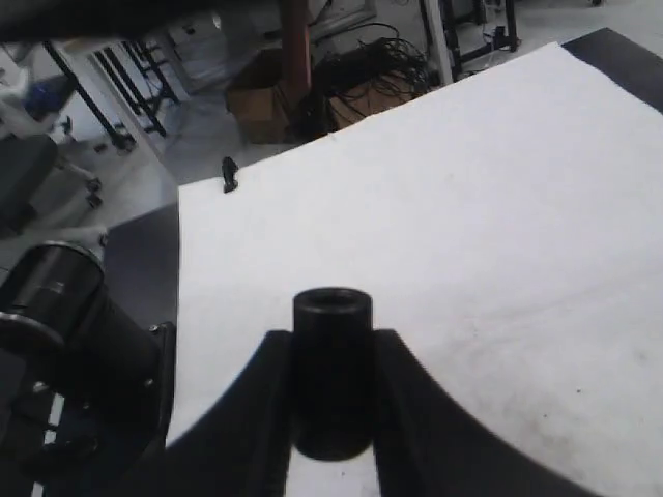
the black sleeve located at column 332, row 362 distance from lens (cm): 10.3
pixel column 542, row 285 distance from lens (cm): 45.7
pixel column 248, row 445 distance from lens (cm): 7.0
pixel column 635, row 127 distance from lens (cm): 55.8
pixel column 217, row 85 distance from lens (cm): 295.6
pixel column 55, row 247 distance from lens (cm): 47.2
